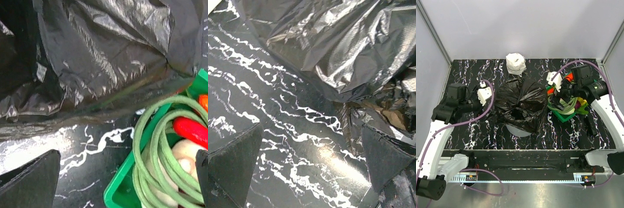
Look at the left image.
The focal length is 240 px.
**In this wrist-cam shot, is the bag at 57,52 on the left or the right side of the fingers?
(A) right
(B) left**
(B)

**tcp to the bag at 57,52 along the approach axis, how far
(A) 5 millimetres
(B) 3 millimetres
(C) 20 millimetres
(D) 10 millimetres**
(C)

